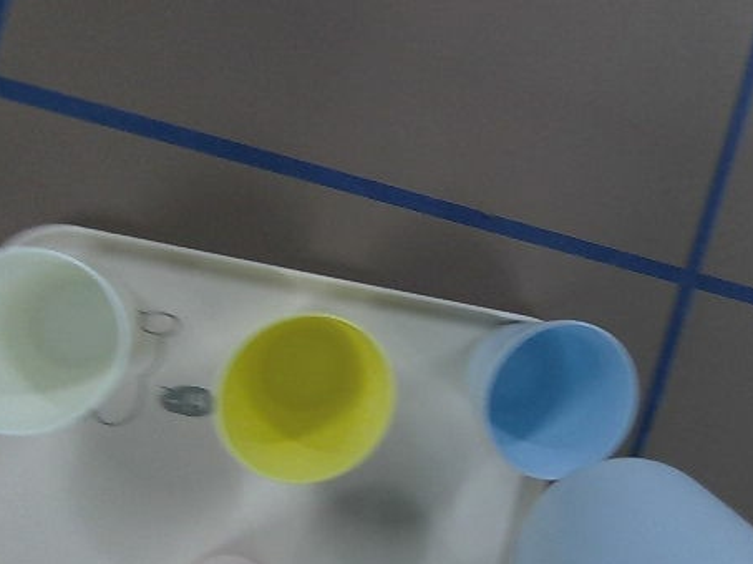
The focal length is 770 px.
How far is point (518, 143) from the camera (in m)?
0.439
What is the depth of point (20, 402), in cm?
33.2
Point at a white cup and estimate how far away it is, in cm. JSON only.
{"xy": [35, 330], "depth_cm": 37.0}
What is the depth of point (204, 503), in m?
0.411
